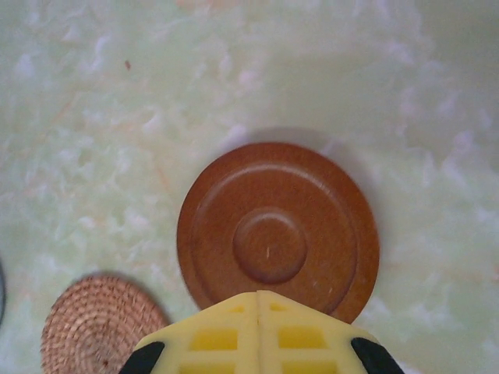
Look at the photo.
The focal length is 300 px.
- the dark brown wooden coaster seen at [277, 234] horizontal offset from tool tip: right: 1.2 cm
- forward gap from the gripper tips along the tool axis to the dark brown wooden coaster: 6.7 cm
